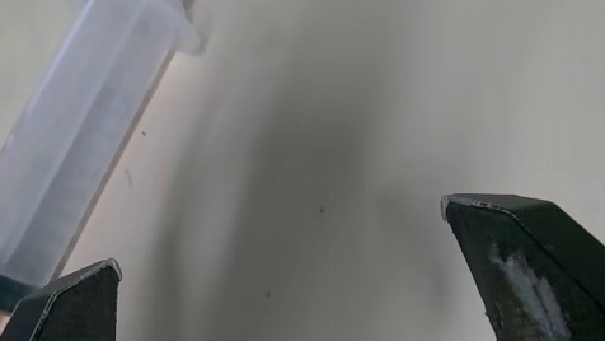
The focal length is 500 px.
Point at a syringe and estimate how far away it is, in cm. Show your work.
Position in the image: (23, 220)
Endpoints: (8, 137), (98, 187)
Size in the image = sqrt((98 - 8)^2 + (187 - 137)^2) = 103 px
Physical size ≈ 3.8 cm
Distance = focal length * physical size / size in the image = 500 * 3.8 / 103 = 18.4 cm
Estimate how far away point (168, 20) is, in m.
0.193
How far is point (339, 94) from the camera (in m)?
0.185
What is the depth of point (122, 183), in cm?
18.5
